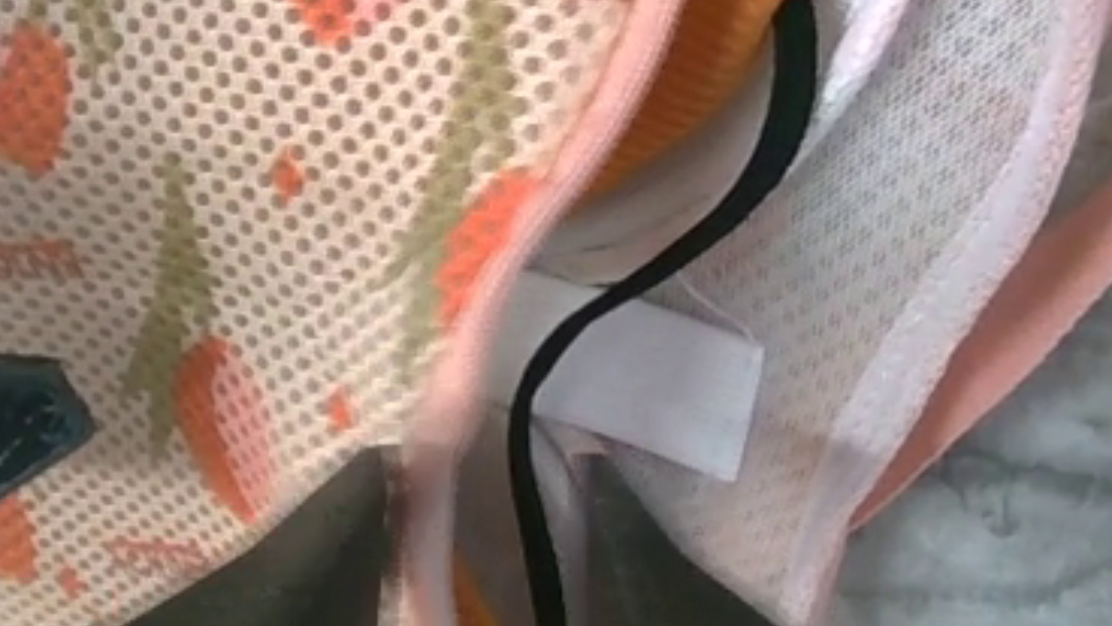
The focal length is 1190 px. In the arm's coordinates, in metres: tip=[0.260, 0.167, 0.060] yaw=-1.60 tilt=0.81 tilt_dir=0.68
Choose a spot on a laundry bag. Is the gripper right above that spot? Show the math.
Laundry bag: pixel (469, 40)
Spot straight below the gripper: (616, 400)
Error right in the image ≈ -0.003 m
Error up in the image ≈ 0.053 m
Image right, in the arm's axes = (cos(yaw), sin(yaw)) = (cos(-1.60), sin(-1.60)) = (-0.029, -1.000)
Image up, in the arm's axes = (-sin(yaw), cos(yaw)) = (1.000, -0.029)
Move = error right × image right + error up × image up = -0.003 × (-0.029, -1.000) + 0.053 × (1.000, -0.029) = (0.053, 0.001) m
New position = tip + move = (0.260, 0.167) + (0.053, 0.001) = (0.313, 0.168) m
Length of the move = √(0.053² + 0.001²) = 0.053 m
Lined up (within 0.02 m)? 0.053 ≥ 0.02, so no
